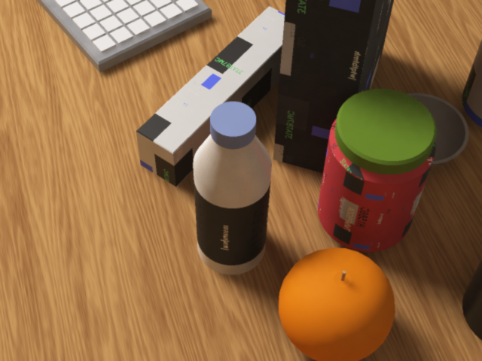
From where the picture was taken, the jar at (376, 168) is about 0.556 m away.
From where the picture was taken, the box at (208, 89) is about 0.683 m away.
From where the picture was taken, the bottle at (232, 191) is about 0.541 m away.
From where the picture was taken, the point at (27, 147) is about 0.703 m away.
